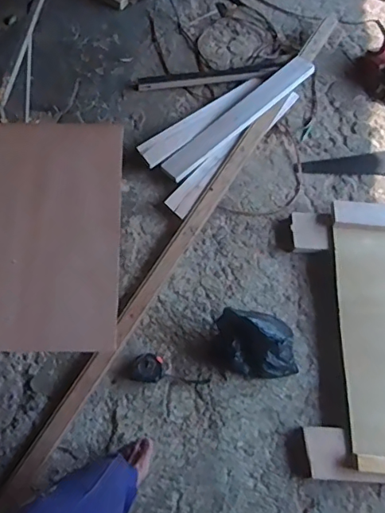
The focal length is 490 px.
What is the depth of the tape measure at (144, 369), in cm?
134.2
